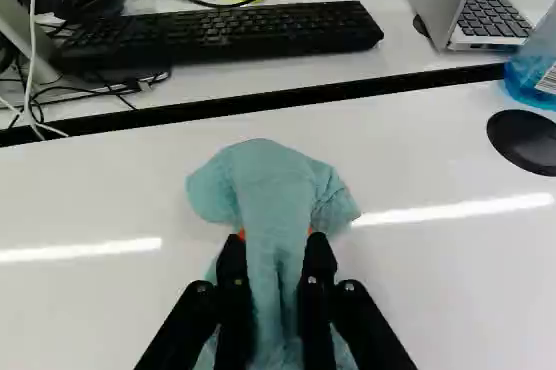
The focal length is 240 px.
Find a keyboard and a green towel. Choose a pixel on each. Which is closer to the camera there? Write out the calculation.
Keyboard: at (215, 34), depth ≈ 31.3 cm
Green towel: at (279, 187), depth ≈ 14.4 cm
Compare the depths: 14.4 < 31.3
Closer: green towel
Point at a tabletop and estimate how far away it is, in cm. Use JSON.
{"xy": [65, 337], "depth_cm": 17.4}
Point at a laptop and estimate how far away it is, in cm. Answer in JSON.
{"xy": [489, 11], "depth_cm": 32.8}
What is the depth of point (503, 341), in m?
0.16
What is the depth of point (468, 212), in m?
0.21
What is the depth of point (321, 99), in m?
0.31
